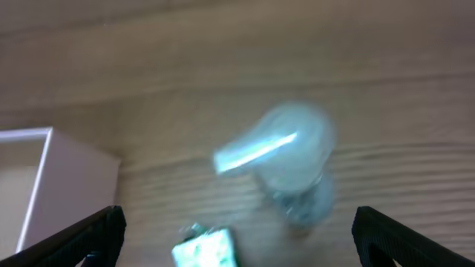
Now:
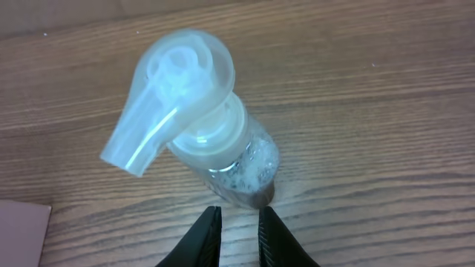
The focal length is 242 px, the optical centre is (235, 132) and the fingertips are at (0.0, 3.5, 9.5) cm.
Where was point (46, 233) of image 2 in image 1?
[118, 179]
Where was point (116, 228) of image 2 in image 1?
[172, 177]
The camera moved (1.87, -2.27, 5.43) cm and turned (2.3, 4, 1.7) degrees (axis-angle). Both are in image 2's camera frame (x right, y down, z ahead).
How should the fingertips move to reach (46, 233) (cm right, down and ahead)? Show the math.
Match in image 1: (118, 179)
Lens distortion: small
With the camera's turn undone = (118, 179) rotated by (-2.3, -4, -1.7) degrees = (97, 195)
Parallax in x = 97 − 46 = 51 px
Pixels from centre = 97 − 235 = -138 px
Depth = (focal length × move right − pixels from centre × move ahead) / parallax = (242 × 1.87 − (-138) × 5.43) / 51 = (452.54 − (-749.34)) / 51 = 1201.88 / 51 = 23.6 cm
Right of the camera ≈ -18.7 cm
Down from the camera ≈ 10.0 cm
From the fingertips = (right, down, depth) − fingertips = (-18.7, 10.0, 23.6) − (0.0, 3.5, 9.5) = (-18.7, 6.5, 14.1) cm
Between the fingers? no
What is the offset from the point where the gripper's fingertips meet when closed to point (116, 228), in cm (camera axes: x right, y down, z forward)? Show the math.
Match in image 1: (172, 177)
Lens distortion: small
With the camera's turn undone = (172, 177) rotated by (-2.3, -4, -1.7) degrees = (155, 190)
Parallax in x = 155 − 116 = 39 px
Pixels from centre = 155 − 235 = -80 px
Depth = (focal length × move right − pixels from centre × move ahead) / parallax = (242 × 1.87 − (-80) × 5.43) / 39 = (452.54 − (-434.4)) / 39 = 886.94 / 39 = 22.7 cm
Right of the camera = (x − centre x) × depth / focal length = (116 − 235) × 22.7 / 242 = -11.2 cm
Down from the camera = (y − centre y) × depth / focal length = (228 − 132) × 22.7 / 242 = 9.0 cm
From the fingertips = (right, down, depth) − fingertips = (-11.2, 9.0, 22.7) − (0.0, 3.5, 9.5) = (-11.2, 5.5, 13.2) cm
Between the fingers? no
